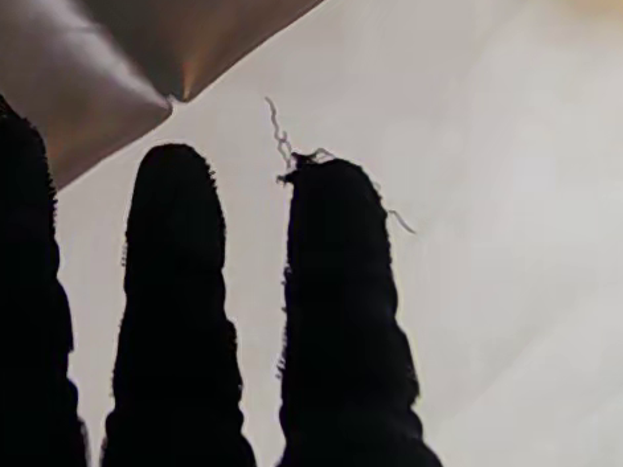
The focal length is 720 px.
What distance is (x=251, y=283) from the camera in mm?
527

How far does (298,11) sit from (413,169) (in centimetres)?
17.0

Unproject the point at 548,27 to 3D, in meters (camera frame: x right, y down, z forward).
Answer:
(0.248, -0.226, 0.849)

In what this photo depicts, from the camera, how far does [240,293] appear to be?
517 mm

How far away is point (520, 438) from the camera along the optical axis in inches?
24.83

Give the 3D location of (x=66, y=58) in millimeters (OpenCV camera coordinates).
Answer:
(-173, -125, 486)

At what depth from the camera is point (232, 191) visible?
0.537 metres

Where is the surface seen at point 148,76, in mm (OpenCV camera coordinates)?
(-120, -117, 521)

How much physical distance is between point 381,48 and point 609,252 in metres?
0.295

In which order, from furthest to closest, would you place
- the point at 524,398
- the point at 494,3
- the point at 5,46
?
the point at 494,3 → the point at 524,398 → the point at 5,46

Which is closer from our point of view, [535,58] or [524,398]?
[524,398]

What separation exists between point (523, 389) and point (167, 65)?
38.4 cm

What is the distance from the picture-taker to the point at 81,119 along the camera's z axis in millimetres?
478

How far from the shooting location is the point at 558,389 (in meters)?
0.675

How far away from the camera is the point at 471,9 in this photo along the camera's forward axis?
77.9cm

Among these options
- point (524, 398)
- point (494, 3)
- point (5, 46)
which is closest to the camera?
point (5, 46)

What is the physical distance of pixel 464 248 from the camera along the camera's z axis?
664mm

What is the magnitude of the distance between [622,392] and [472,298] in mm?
173

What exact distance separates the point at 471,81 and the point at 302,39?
0.195 metres

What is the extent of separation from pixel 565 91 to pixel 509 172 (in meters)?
0.153

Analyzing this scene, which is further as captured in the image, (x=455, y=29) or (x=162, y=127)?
(x=455, y=29)

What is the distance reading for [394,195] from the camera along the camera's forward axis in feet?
2.089
